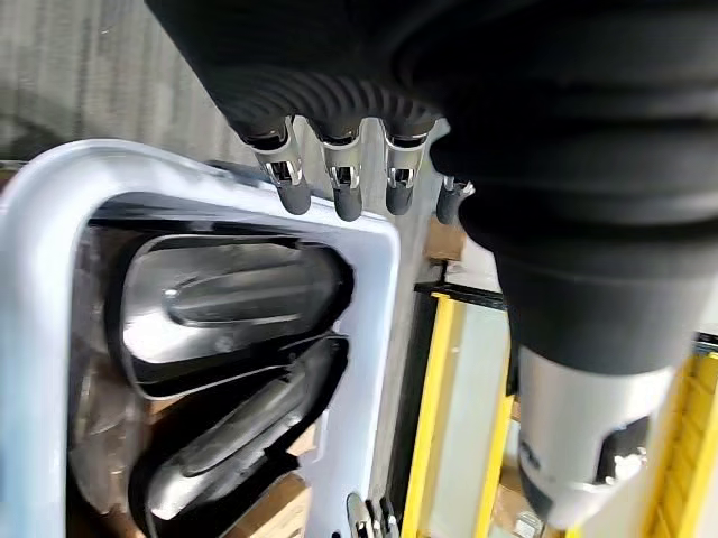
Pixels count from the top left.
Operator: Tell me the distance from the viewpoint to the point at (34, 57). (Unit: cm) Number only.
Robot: 41.8
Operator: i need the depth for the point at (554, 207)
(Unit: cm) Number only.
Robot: 5.2
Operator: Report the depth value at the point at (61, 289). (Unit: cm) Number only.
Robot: 15.2
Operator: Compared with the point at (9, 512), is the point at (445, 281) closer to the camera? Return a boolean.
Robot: False
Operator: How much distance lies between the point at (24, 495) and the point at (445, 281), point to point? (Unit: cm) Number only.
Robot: 157.4
